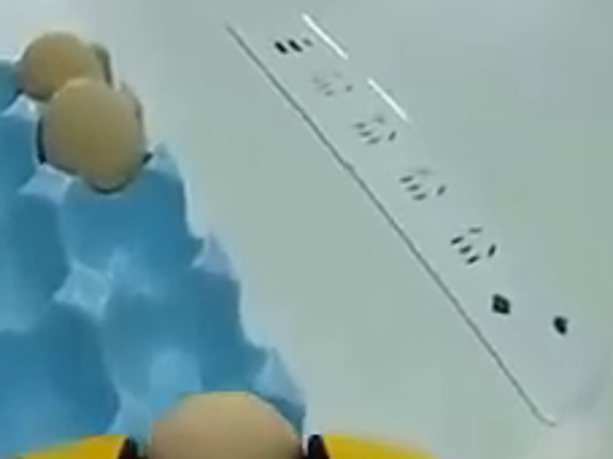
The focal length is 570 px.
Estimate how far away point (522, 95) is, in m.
0.350
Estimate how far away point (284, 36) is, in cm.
35.6
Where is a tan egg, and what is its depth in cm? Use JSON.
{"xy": [225, 457], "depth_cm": 10.2}
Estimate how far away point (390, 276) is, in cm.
23.5
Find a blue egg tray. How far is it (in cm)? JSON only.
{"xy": [14, 309], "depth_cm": 16.7}
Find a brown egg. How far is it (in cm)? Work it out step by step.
Position in the image: (58, 58)
Endpoints: (20, 75), (100, 48)
Apparent size = sqrt((100 - 20)**2 + (75 - 48)**2) = 84 px
Actual size ~ 3.8 cm
Distance from the camera = focal length * actual size / apparent size = 570 * 3.8 / 84 = 25.8 cm
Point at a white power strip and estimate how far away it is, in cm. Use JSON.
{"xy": [525, 328], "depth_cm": 22.1}
